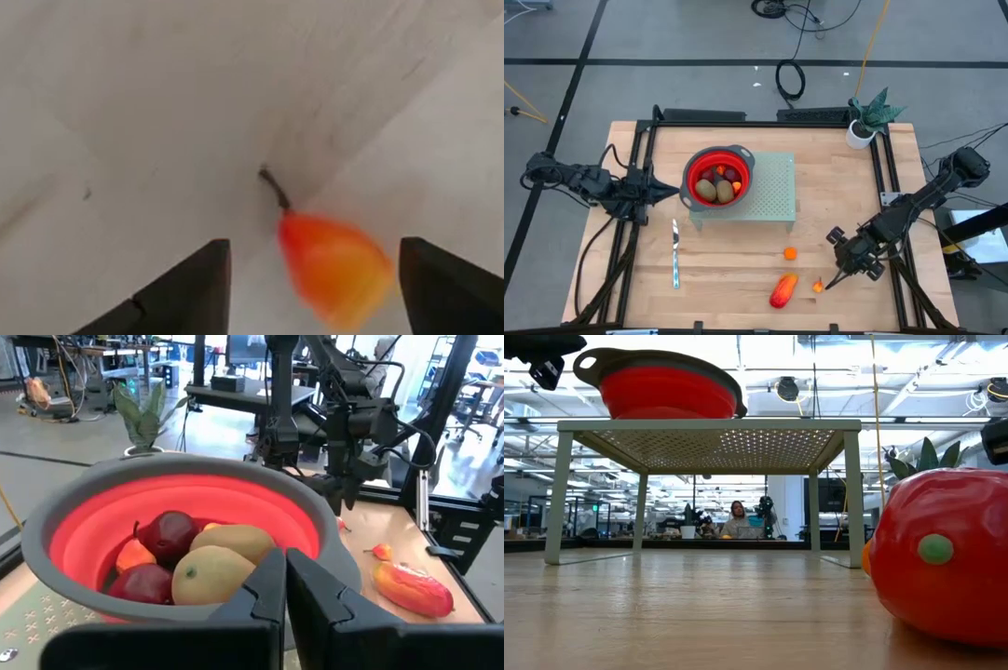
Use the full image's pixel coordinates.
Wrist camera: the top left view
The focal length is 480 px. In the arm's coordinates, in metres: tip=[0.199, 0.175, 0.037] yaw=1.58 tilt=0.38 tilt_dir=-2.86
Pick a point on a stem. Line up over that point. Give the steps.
Stem: pixel (283, 197)
Going straight down, the gripper lands at: (314, 241)
Gap right in the image: about -0.010 m
Gap up in the image: about 0.012 m
Image right, in the arm's axes = (cos(yaw), sin(yaw)) = (cos(1.58), sin(1.58)) = (-0.009, 1.000)
Image up, in the arm's axes = (-sin(yaw), cos(yaw)) = (-1.000, -0.009)
Move = gap right * image right + gap up * image up = -0.010 * (-0.009, 1.000) + 0.012 * (-1.000, -0.009) = (-0.012, -0.010) m
Goal = tip + move = (0.199, 0.175) + (-0.012, -0.010) = (0.187, 0.165) m
Distance to move = sqrt((-0.012)^2 + (-0.010)^2) = 0.016 m
Lined up to begin with (within 0.02 m)? 0.016 < 0.02, so yes
